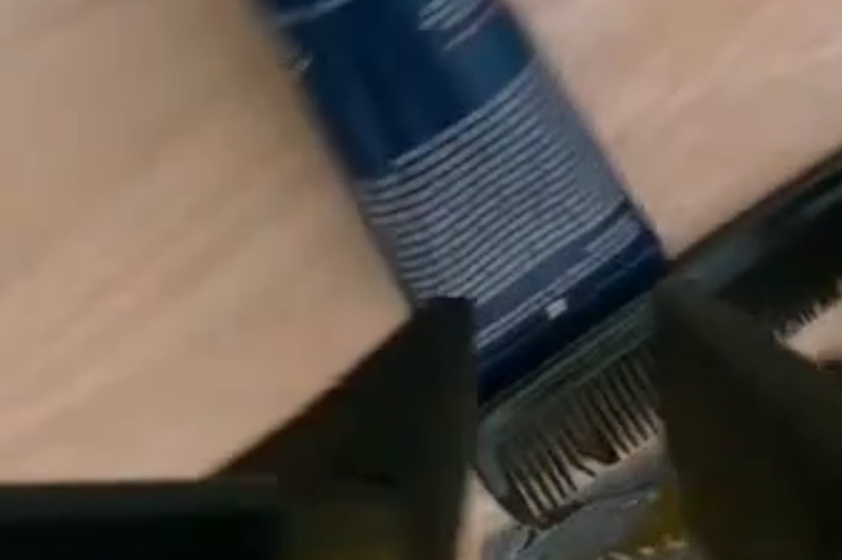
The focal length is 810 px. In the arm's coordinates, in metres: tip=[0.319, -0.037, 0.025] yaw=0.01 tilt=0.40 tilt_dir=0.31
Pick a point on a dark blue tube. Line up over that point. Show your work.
Dark blue tube: at (430, 151)
Where the gripper would land: (474, 240)
Offset right in the picture ≈ -0.013 m
Offset up in the picture ≈ 0.019 m
Picture right, in the arm's axes = (cos(yaw), sin(yaw)) = (cos(0.01), sin(0.01)) = (1.000, 0.010)
Picture up, in the arm's axes = (-sin(yaw), cos(yaw)) = (-0.010, 1.000)
Move = offset right · picture right + offset up · picture up = -0.013 · (1.000, 0.010) + 0.019 · (-0.010, 1.000) = (-0.013, 0.019) m
New position = tip + move = (0.319, -0.037) + (-0.013, 0.019) = (0.306, -0.018) m
Length of the move = √((-0.013)² + 0.019²) = 0.023 m
Lined up to begin with (within 0.02 m)? 0.023 ≥ 0.02, so no
